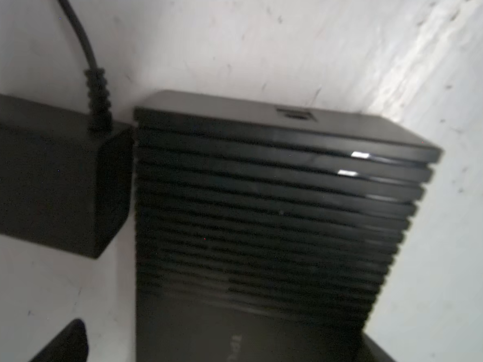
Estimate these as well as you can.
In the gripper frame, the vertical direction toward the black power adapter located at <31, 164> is up.
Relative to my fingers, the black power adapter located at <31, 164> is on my left.
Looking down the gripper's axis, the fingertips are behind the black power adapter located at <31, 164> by 0.2 inches.
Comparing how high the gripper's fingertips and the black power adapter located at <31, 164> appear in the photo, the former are lower.
